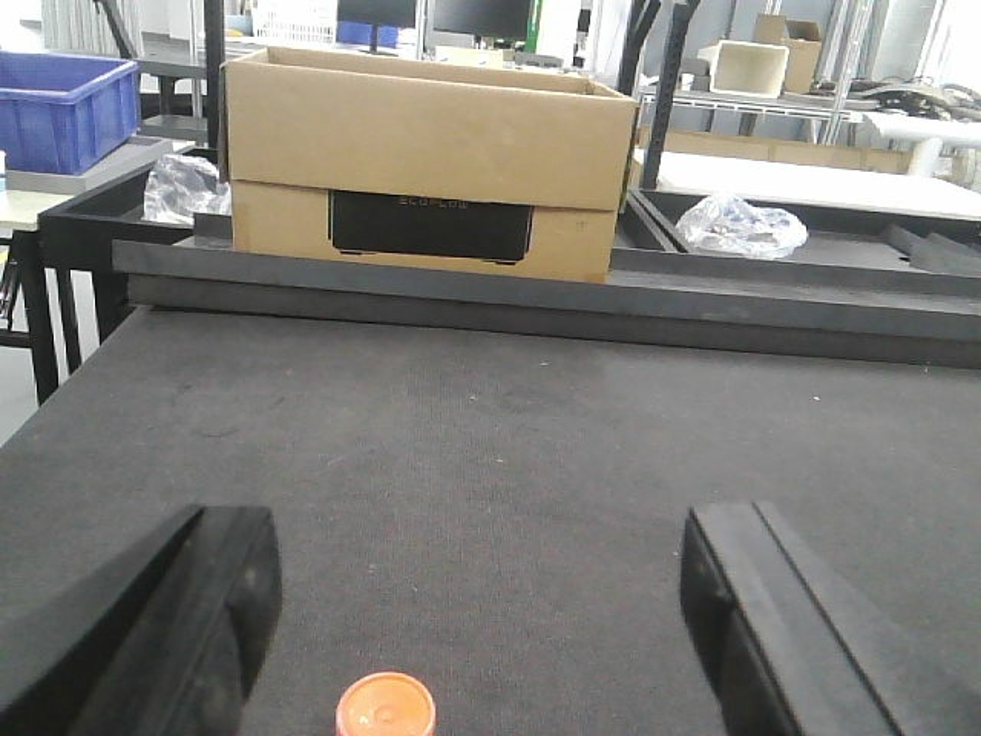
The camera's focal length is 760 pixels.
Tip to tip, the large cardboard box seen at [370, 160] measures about 45.3 centimetres.
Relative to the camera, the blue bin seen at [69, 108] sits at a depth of 136.5 centimetres.
